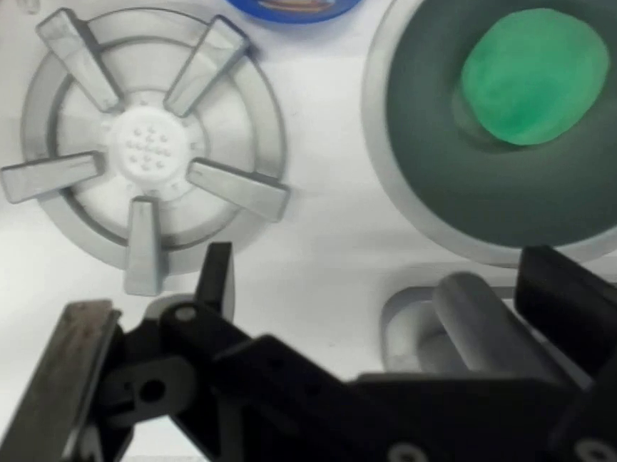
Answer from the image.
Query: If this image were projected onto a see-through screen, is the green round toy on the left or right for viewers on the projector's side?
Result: right
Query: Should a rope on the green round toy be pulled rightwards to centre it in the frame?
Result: no
